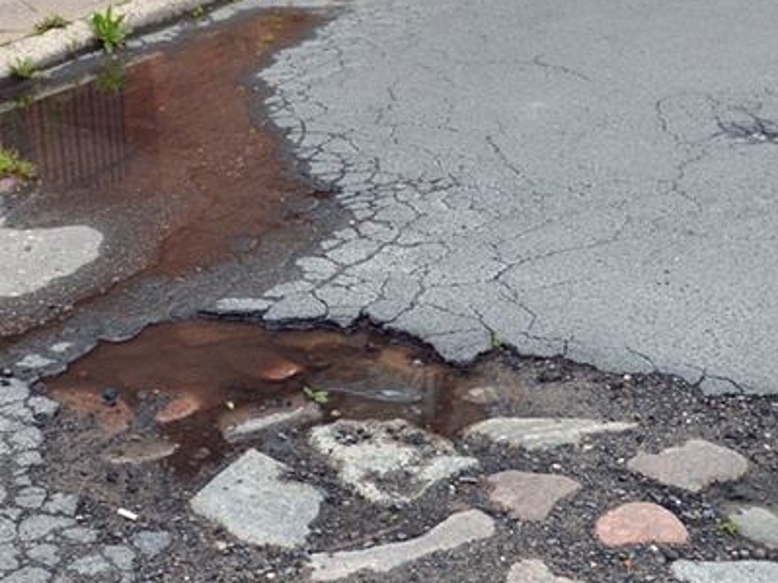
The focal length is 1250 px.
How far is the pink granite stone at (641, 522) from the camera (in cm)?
252.3
